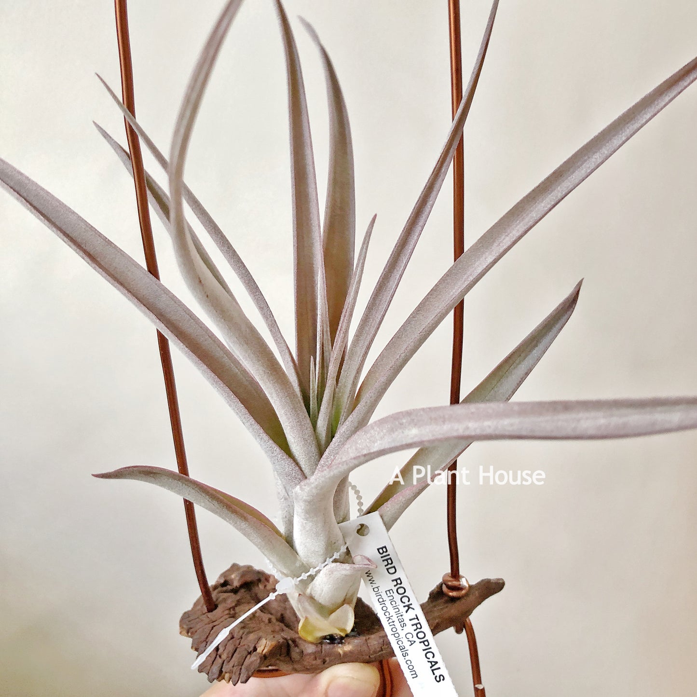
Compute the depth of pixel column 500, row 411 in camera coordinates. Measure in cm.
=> approximately 23.6 cm
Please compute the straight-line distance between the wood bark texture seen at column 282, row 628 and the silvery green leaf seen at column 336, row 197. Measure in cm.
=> approximately 16.8 cm
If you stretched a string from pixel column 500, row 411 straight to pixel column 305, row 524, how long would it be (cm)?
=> approximately 9.8 cm
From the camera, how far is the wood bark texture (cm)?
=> approximately 33.3 cm
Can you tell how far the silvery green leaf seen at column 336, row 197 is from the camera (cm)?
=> approximately 33.8 cm
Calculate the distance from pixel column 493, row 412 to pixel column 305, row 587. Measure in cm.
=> approximately 12.2 cm
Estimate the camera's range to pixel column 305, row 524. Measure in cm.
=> approximately 30.3 cm
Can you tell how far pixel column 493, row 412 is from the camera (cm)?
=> approximately 23.7 cm
